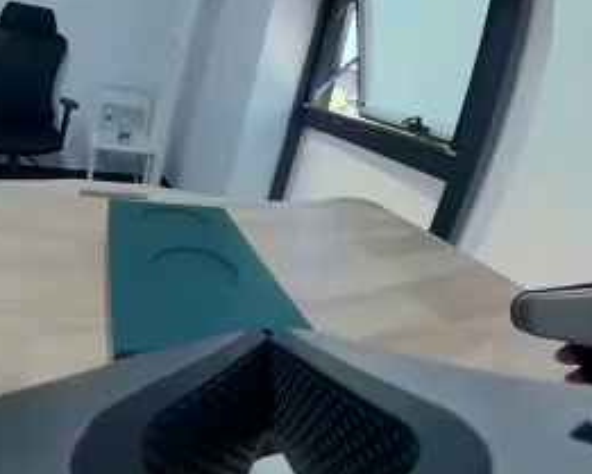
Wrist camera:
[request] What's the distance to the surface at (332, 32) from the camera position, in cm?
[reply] 148.3 cm
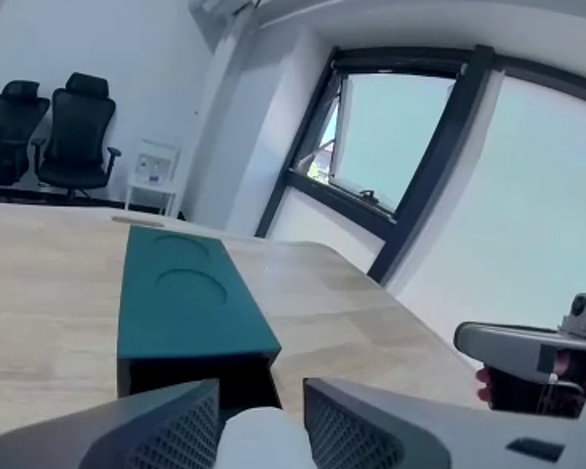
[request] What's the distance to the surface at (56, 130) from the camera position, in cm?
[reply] 130.1 cm
